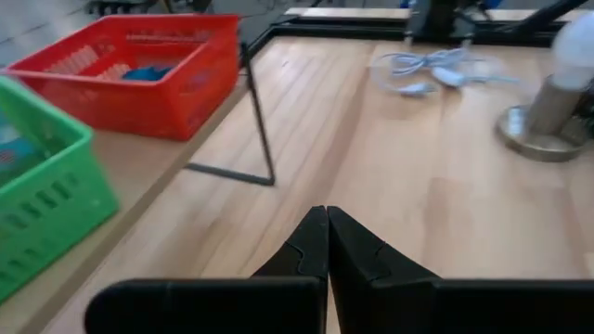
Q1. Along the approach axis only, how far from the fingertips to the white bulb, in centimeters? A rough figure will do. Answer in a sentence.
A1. Moving straight along its axis, the tool tip reaches the level of the white bulb after 23 cm.

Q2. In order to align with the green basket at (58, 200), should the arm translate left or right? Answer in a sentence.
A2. For alignment with the green basket, the direction of travel is left.

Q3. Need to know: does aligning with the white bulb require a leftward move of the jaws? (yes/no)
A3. no

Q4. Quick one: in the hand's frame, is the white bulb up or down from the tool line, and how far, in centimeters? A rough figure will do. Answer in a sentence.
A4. From the hand camera's perspective, the white bulb is offset from the gripper centerline by 8 cm up.

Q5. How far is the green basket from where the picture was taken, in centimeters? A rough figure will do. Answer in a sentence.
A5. The depth at the green basket is 15 cm.

